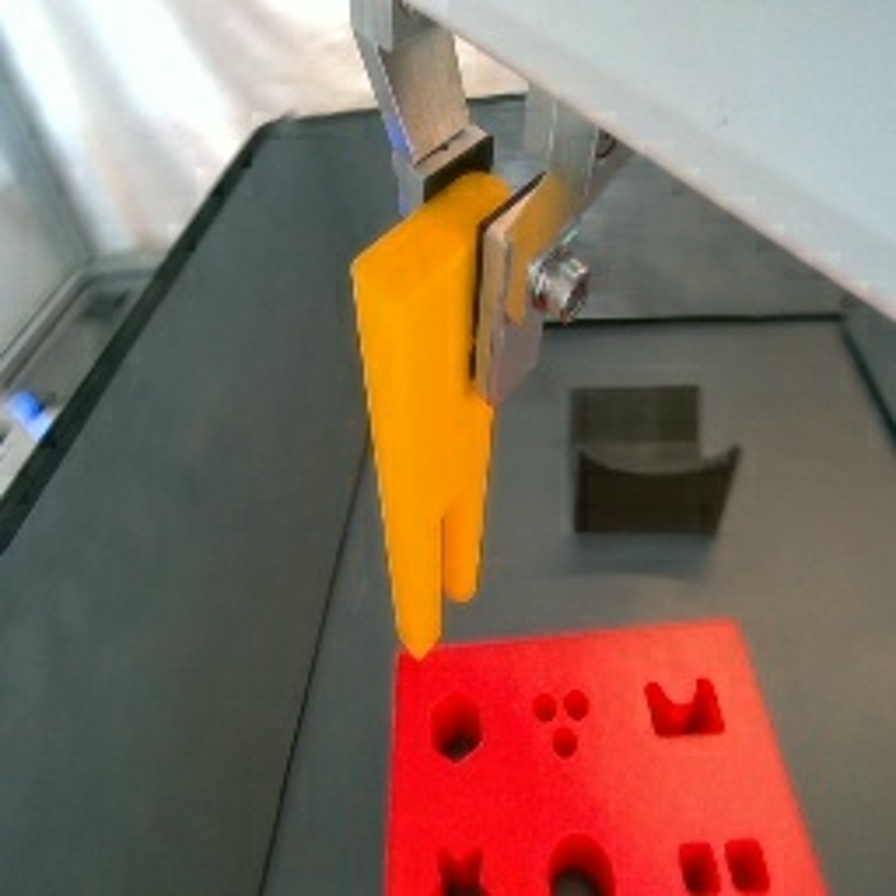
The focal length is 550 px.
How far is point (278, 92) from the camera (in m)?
0.79
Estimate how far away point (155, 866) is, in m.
0.32
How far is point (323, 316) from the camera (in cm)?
58.3
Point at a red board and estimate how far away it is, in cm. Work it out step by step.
Position in the image: (635, 761)
Edges: (393, 759), (778, 759)
Apparent size = 778 - 393 = 385 px
Real size ~ 22.7 cm
Distance from the camera = focal length * real size / apparent size = 550 * 22.7 / 385 = 32.4 cm
